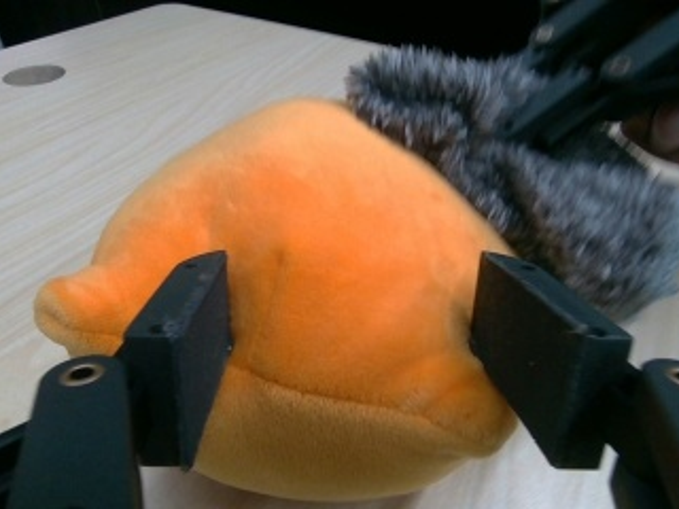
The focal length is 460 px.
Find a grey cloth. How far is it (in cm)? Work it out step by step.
Position in the image: (540, 191)
Opposite edges: (384, 51), (674, 276)
Size in the image = √((674 - 384)² + (276 - 51)²) = 367 px
Real size ≈ 10.5 cm
Depth = focal length · real size / size in the image = 460 · 10.5 / 367 = 13.2 cm
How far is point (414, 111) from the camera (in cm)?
13.8
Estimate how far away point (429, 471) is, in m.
0.092
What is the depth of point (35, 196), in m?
0.265
